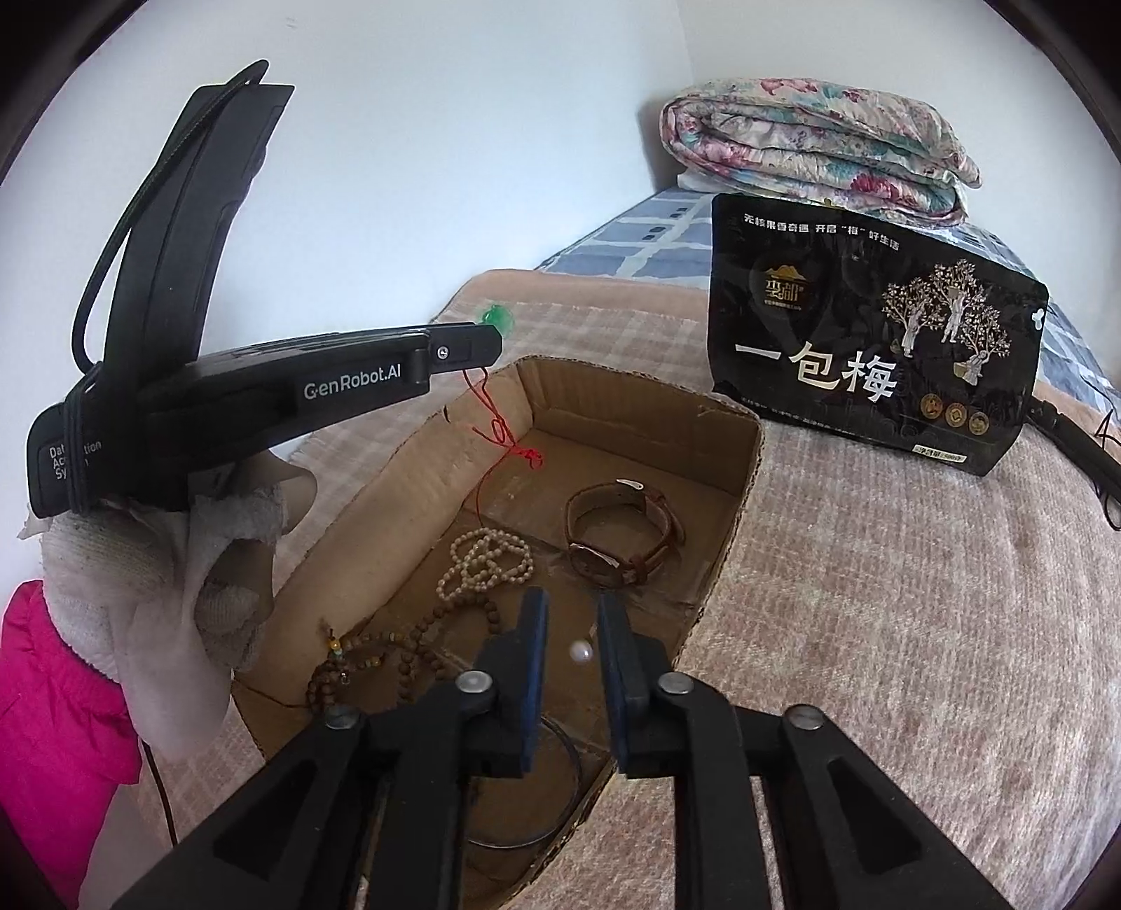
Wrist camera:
(1) Determine whether the cardboard box located at x=601, y=425 is down or up from the watch in the image.
Solution: up
(2) Taking the black snack bag located at x=862, y=327 as the fixed target, in which direction, right or left, must the cardboard box located at x=601, y=425 travel within the frame?
Solution: right
(3) quick one: does the watch move right or left to get to the black snack bag located at x=862, y=327?
Solution: right
(4) Measured from the black snack bag located at x=862, y=327, is the watch up or down in the camera frame?
Solution: down
(5) At a 40 millimetres opening, is the watch too wide for the gripper fingers? Answer yes or no.
Solution: yes
